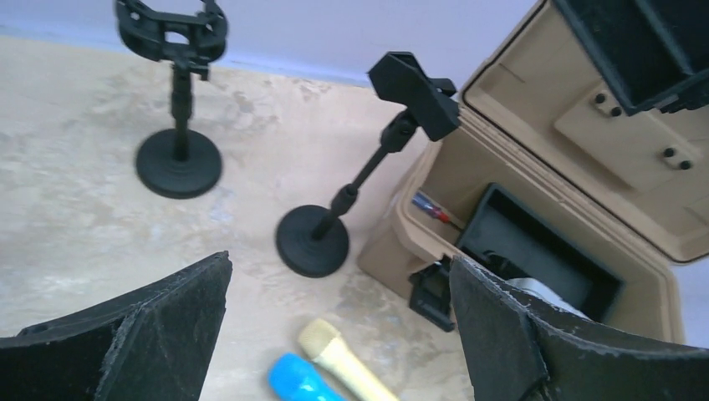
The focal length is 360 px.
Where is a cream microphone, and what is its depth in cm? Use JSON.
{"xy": [323, 344], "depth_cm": 41.8}
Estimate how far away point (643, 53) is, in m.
0.153
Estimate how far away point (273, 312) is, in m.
0.456
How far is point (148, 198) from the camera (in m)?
0.459
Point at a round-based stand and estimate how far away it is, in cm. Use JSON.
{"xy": [313, 256], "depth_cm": 50.0}
